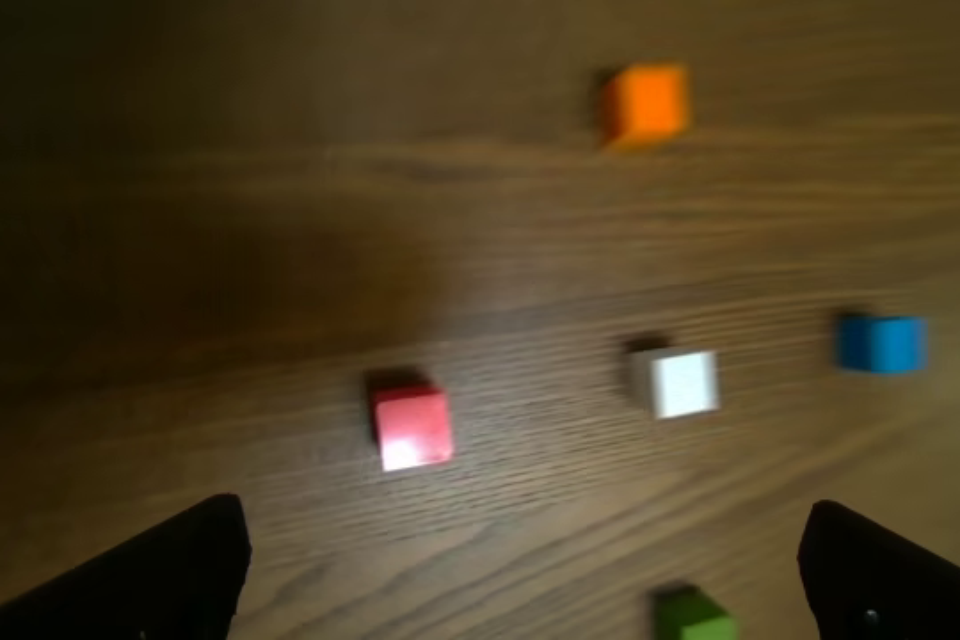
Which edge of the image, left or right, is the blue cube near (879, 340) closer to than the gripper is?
right

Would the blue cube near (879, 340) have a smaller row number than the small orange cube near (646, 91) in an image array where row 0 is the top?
no

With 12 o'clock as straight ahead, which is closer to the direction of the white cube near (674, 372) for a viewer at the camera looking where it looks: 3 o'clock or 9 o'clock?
3 o'clock

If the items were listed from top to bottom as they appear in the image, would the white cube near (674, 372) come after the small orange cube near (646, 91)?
yes

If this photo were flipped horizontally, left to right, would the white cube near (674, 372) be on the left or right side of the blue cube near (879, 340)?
right

